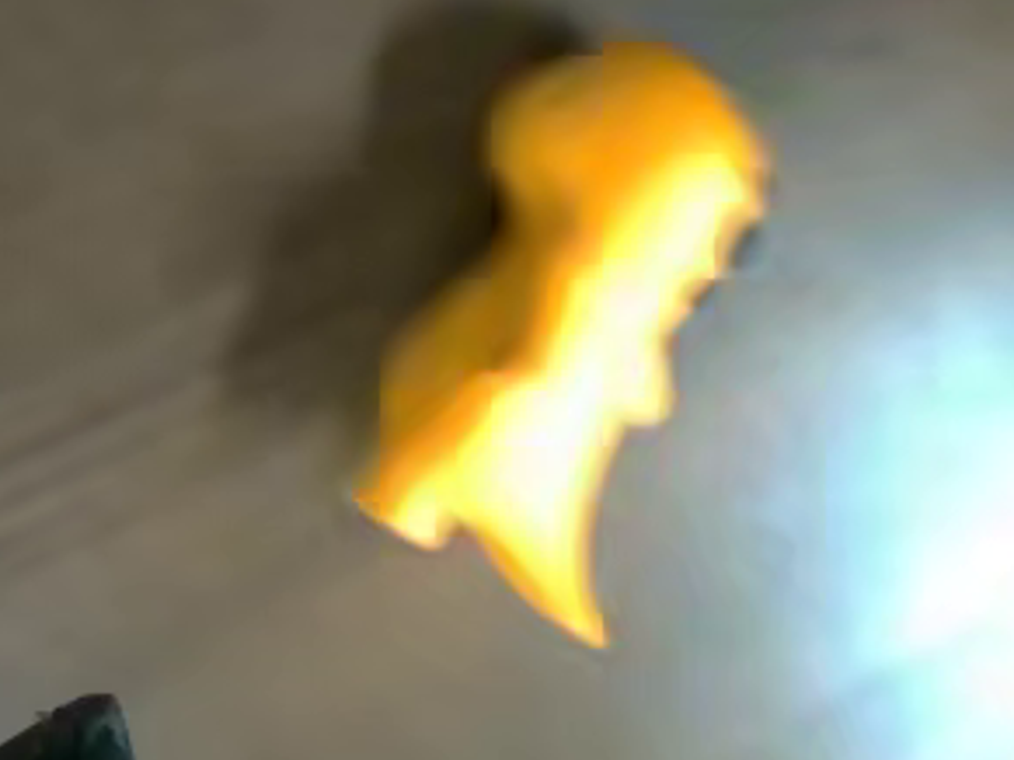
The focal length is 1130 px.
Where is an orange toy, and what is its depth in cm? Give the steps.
Pixel: (527, 371)
Edge pixels: (481, 541), (662, 47)
Span in the image = √((662 - 481)² + (541 - 47)²) = 526 px
Physical span ≈ 13.6 cm
Distance = focal length × physical span / span in the image = 1130 × 13.6 / 526 = 29.2 cm
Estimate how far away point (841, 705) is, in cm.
38.0
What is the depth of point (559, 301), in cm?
28.1
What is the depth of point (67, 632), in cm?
31.1
